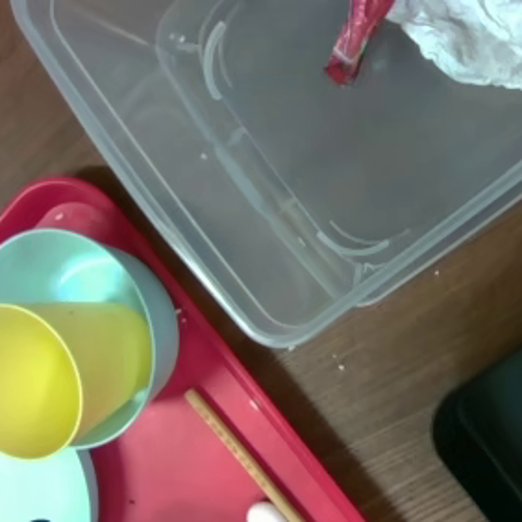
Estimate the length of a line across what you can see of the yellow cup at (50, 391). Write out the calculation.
True size ≈ 7.1 cm
Edge pixels: (49, 305), (52, 453)
Apparent size = √((52 - 49)² + (453 - 305)²) = 148 px
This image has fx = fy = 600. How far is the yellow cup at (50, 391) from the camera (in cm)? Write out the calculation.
Distance = focal length · true size / apparent size = 600 · 7.1 / 148 = 28.8 cm
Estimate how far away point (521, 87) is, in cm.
27.5
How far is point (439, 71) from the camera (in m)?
0.294
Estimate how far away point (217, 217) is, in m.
0.334
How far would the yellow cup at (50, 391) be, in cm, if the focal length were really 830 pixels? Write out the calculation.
Distance = focal length · true size / apparent size = 830 · 7.1 / 148 = 39.8 cm
